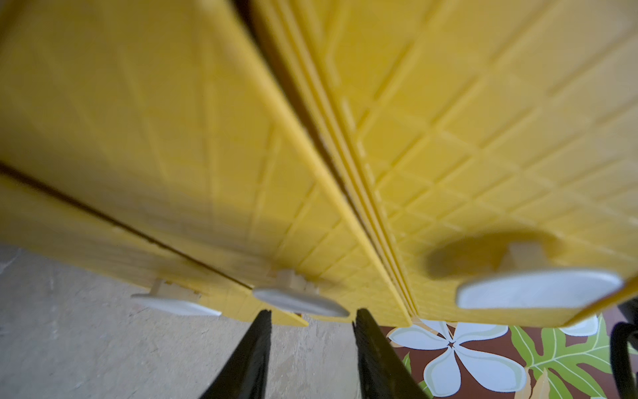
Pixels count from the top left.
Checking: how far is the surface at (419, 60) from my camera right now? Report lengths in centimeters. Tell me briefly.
Maybe 3.3 cm.
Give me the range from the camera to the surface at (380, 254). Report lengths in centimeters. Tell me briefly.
About 7.5 cm from the camera.
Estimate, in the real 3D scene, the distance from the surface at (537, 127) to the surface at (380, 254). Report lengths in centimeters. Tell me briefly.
Approximately 5.0 cm.
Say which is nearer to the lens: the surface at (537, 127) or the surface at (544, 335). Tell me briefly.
The surface at (537, 127) is in front.
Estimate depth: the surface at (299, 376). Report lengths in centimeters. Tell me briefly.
Its depth is about 27.5 cm.
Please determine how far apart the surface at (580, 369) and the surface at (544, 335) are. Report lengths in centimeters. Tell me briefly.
Close to 7.3 cm.
